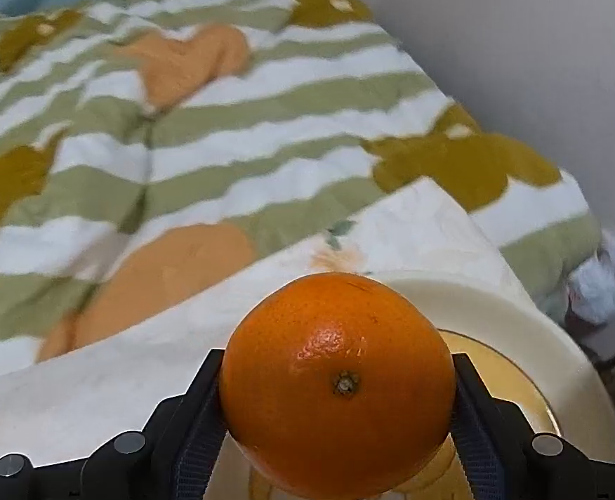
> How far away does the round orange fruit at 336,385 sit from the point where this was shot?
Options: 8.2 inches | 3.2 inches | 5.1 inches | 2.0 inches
3.2 inches
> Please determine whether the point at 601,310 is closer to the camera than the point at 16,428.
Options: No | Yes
No
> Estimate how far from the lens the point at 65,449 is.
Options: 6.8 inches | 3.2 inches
6.8 inches
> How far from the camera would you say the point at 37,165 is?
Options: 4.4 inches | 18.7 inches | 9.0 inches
18.7 inches
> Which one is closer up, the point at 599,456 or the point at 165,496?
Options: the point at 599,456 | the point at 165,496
the point at 165,496
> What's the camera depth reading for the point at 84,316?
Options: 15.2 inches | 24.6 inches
15.2 inches
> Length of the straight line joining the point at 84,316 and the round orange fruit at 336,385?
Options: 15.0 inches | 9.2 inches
15.0 inches
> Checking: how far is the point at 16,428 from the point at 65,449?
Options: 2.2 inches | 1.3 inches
1.3 inches
